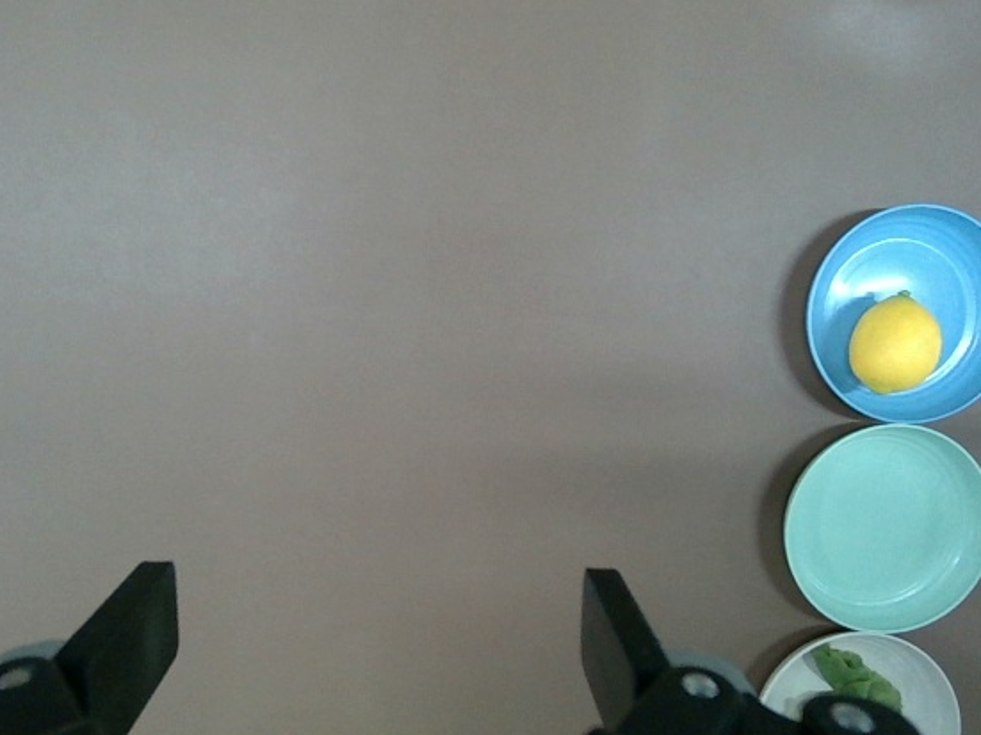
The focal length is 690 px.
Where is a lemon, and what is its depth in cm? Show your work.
Location: (894, 342)
Endpoints: (861, 380), (929, 312)
Size in the image = sqrt((929 - 861)**2 + (380 - 312)**2) = 96 px
Real size ~ 7.6 cm
Distance from the camera = focal length * real size / size in the image = 690 * 7.6 / 96 = 54.6 cm
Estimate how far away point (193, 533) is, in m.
0.627
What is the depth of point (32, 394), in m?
0.612
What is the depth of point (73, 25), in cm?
59.1
